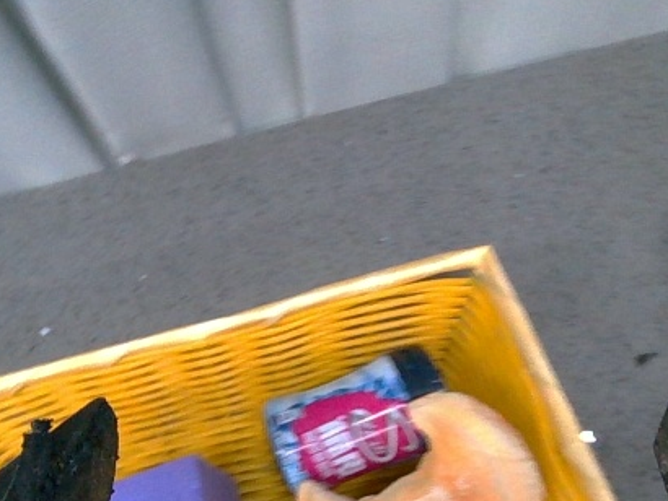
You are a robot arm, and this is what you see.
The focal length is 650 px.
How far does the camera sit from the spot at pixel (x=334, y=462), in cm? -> It's roughly 26.0 cm from the lens.
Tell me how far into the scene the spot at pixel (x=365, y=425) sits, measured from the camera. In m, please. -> About 0.261 m from the camera.
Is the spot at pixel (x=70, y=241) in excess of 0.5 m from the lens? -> no
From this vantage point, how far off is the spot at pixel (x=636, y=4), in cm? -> Maybe 41.9 cm.
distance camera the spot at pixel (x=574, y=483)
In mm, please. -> Estimated at 235 mm.
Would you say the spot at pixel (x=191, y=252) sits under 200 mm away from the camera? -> no
